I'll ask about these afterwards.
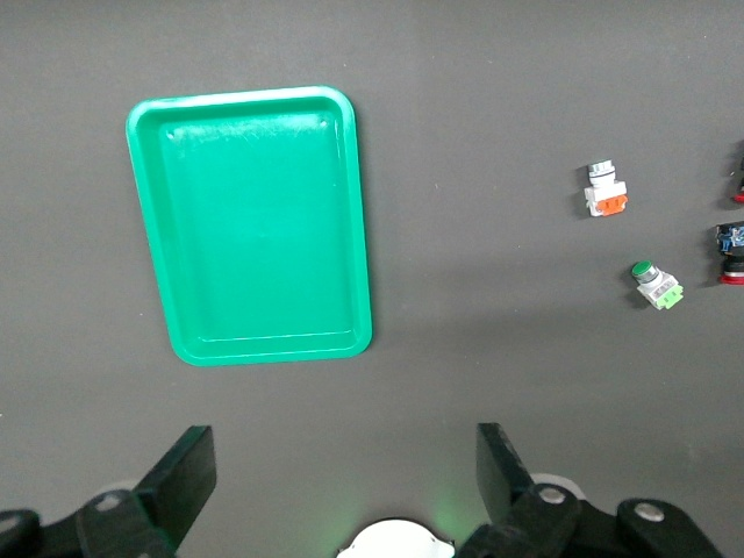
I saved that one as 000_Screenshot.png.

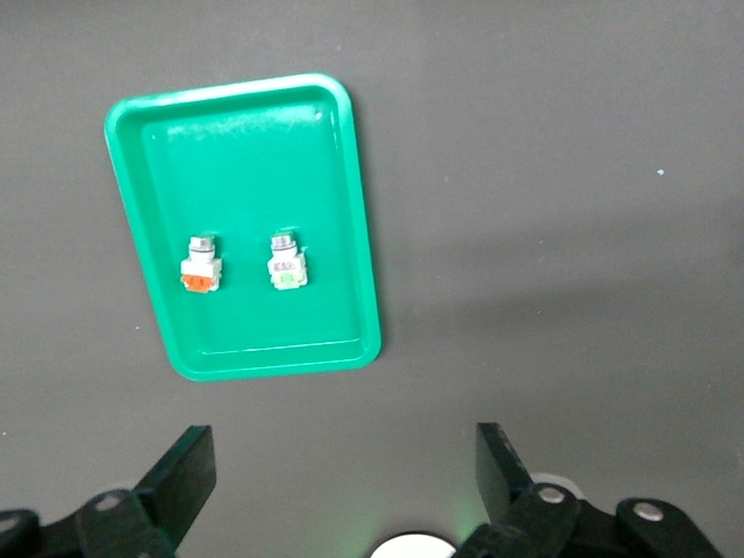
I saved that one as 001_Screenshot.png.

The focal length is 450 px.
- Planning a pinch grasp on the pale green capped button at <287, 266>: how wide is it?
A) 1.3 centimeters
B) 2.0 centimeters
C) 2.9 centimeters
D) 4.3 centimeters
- D
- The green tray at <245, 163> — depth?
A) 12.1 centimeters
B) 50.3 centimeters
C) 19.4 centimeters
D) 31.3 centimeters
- B
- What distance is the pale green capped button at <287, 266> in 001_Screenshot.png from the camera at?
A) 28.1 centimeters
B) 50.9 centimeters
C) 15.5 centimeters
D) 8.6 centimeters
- B
